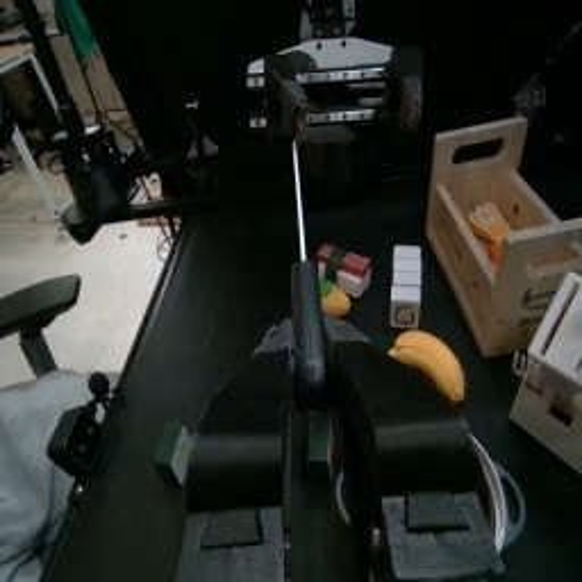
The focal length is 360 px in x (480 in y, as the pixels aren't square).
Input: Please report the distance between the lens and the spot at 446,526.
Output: Close to 6.9 centimeters.
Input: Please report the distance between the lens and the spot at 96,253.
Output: Close to 207.1 centimeters.
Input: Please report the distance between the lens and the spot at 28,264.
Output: Close to 211.1 centimeters.
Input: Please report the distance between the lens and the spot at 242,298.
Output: Close to 56.5 centimeters.
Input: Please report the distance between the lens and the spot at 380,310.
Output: Close to 50.4 centimeters.
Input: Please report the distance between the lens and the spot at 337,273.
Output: Close to 52.6 centimeters.
